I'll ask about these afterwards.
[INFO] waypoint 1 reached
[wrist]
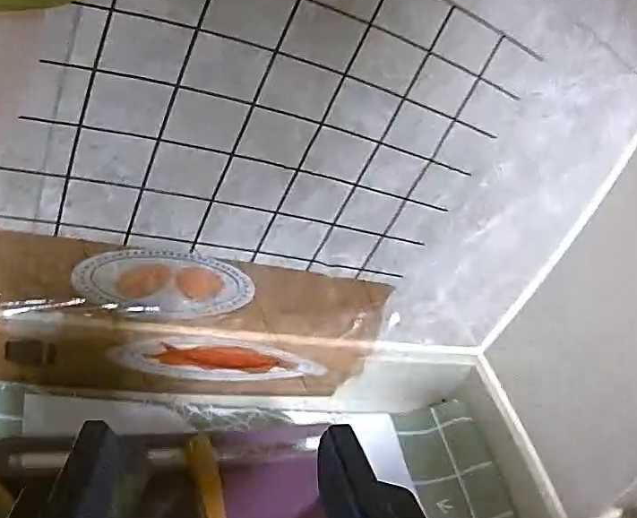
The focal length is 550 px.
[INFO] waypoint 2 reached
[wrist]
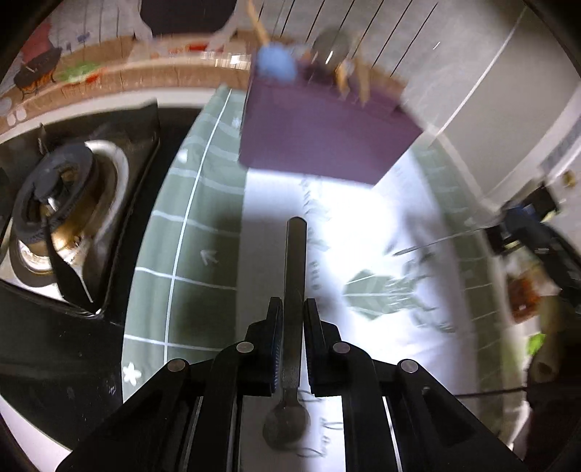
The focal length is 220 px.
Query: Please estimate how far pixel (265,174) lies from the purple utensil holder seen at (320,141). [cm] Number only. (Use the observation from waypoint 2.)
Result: 6.7
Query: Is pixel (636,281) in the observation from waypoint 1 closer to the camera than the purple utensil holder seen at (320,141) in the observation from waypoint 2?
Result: No
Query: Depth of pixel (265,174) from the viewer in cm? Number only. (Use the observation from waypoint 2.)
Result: 22.6
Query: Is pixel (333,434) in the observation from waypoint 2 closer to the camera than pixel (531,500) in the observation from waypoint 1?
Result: Yes
